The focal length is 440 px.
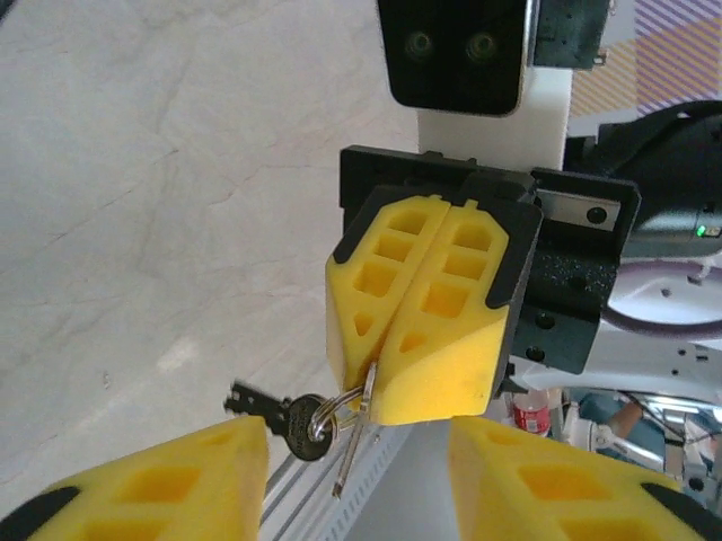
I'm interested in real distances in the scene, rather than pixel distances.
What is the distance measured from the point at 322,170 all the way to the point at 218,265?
0.158 m

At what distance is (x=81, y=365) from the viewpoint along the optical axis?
0.858 ft

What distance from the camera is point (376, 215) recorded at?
13.4 cm

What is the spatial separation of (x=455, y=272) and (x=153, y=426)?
0.265m

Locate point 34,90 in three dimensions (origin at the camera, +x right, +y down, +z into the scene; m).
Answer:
(-0.176, -0.100, 0.241)

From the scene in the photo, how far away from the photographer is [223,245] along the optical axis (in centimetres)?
34.7

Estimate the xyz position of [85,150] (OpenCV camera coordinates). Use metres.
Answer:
(-0.161, -0.073, 0.262)

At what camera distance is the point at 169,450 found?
0.243ft

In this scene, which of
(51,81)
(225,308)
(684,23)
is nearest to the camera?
(51,81)

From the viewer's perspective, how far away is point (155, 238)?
0.299 m

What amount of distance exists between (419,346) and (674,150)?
0.162 metres

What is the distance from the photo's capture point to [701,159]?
0.180m

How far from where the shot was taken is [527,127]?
0.145m

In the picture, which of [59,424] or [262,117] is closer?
[59,424]

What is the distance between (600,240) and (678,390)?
1.083 ft

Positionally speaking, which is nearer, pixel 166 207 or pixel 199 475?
pixel 199 475

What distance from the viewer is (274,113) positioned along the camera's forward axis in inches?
15.37
